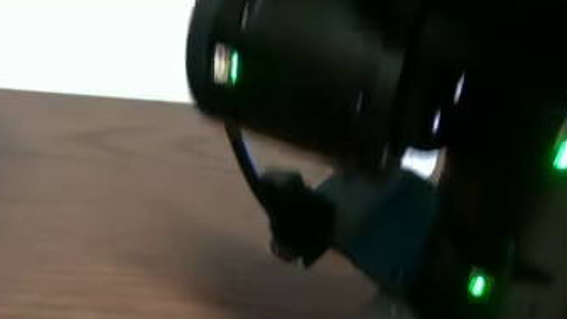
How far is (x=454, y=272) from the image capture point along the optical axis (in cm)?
16.6

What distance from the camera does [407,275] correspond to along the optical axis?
0.197 metres

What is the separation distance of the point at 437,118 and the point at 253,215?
1.023 feet

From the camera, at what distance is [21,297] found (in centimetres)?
32.8

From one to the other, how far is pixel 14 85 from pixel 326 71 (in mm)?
530

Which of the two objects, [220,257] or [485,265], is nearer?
[485,265]

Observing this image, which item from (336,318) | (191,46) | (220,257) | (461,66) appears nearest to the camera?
(461,66)

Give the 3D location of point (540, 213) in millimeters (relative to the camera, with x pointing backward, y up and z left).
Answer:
(-132, -13, -64)

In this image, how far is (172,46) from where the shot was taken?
0.588m

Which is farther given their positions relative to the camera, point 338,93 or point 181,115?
point 181,115

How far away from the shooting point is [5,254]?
1.184 ft

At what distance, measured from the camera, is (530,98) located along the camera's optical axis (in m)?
0.120

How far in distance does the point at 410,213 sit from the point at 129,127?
38.9 centimetres

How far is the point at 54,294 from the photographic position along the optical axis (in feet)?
1.099

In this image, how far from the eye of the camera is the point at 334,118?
142 millimetres

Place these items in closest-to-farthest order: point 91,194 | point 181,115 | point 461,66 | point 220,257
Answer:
point 461,66
point 220,257
point 91,194
point 181,115

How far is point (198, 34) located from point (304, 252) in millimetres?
114

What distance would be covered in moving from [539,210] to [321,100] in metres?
0.061

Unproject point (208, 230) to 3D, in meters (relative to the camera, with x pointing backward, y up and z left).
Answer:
(-0.418, -0.054, 0.057)

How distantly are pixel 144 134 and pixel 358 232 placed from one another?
365 millimetres

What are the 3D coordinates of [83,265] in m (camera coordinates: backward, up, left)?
(-0.362, -0.070, 0.131)

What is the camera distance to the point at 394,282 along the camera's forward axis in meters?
0.197

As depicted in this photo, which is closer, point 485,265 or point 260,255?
point 485,265
